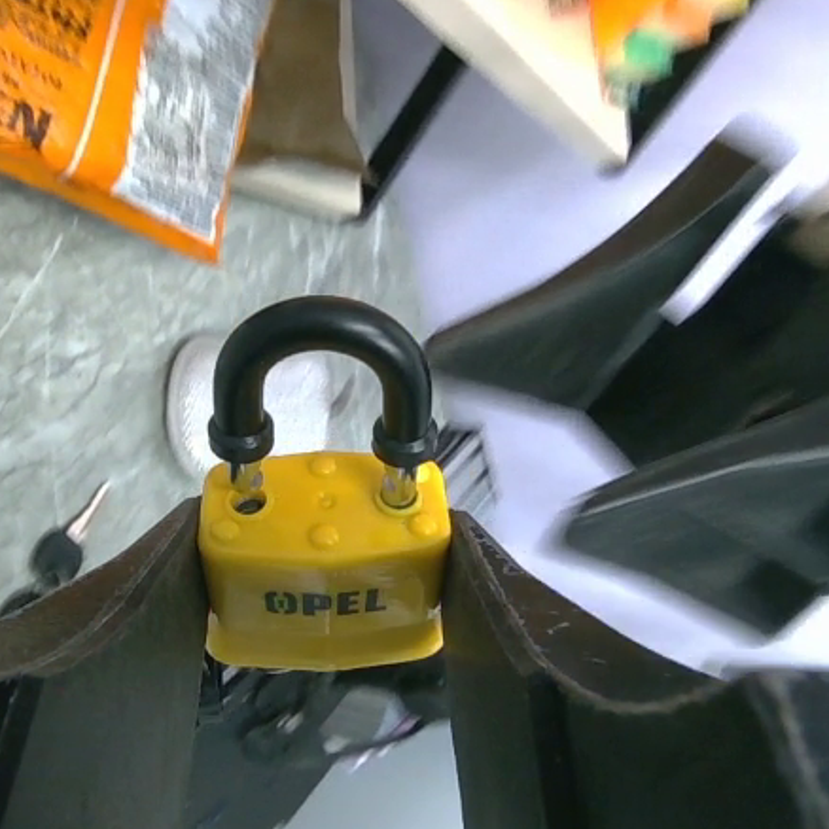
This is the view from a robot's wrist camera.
Which is nearer to bumping into the bottom border of the picture: the shackle or the yellow padlock?
=> the yellow padlock
If one person said the yellow padlock is left of the key at (x=57, y=557) and another said the key at (x=57, y=557) is left of the yellow padlock, which claim would be wrong, the second claim or the first claim?
=> the first claim
By the rule that equal-sized things look smaller with distance, which of two equal-sized objects at these positions would seem smallest, the shackle or the key at (x=57, y=557)?
=> the key
Suppose the image were accidentally flipped horizontally. Would the key at (x=57, y=557) then show up to the left or right of the yellow padlock?
=> right
